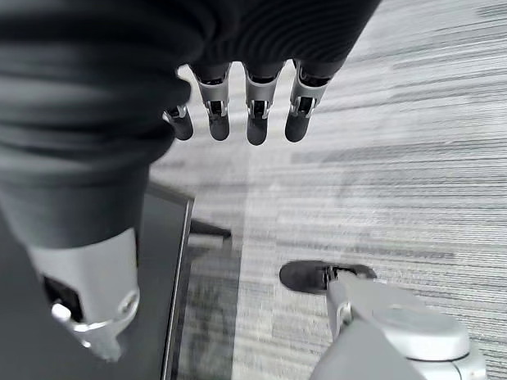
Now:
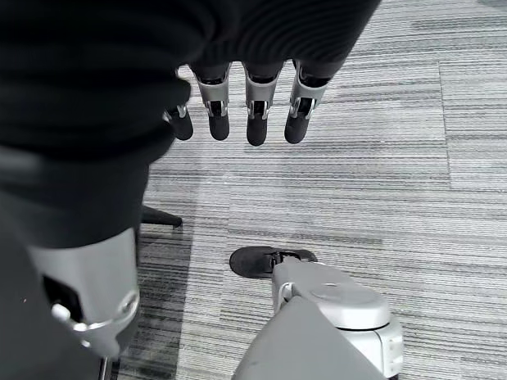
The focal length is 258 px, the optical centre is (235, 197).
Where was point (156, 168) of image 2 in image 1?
[206, 180]
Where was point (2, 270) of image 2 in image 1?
hidden
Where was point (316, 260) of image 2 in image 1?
[375, 276]
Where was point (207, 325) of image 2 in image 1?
[260, 341]
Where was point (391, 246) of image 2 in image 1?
[465, 260]
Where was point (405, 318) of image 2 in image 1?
[486, 344]
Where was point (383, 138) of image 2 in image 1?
[449, 139]
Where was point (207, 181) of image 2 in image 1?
[254, 192]
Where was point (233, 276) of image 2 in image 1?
[283, 291]
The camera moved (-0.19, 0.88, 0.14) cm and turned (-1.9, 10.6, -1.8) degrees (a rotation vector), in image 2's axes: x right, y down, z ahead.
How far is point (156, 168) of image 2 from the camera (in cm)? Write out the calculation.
Match in image 1: (206, 180)
Lens distortion: small
With the camera's turn undone = (206, 180) rotated by (1.9, -10.6, 1.8) degrees = (157, 169)
Disparity in x = 157 - 156 = 1 px, too small to triangulate
Depth ~ 67.0 cm
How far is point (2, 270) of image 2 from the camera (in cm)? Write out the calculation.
Match in image 1: hidden, so can't triangulate
Depth ~ 22.3 cm
